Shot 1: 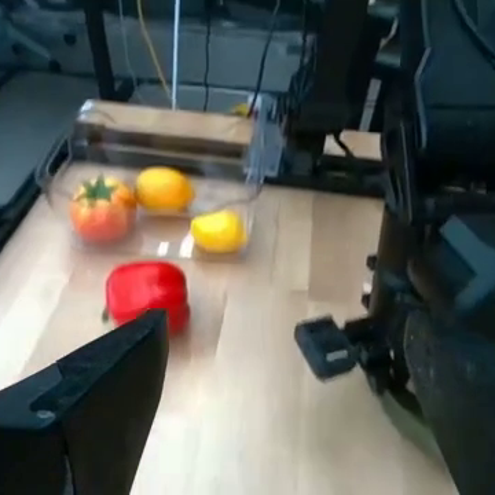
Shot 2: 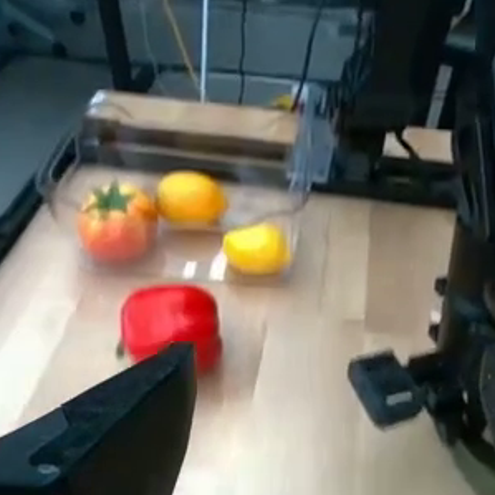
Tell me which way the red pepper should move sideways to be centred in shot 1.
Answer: right
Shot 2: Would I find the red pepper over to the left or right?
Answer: left
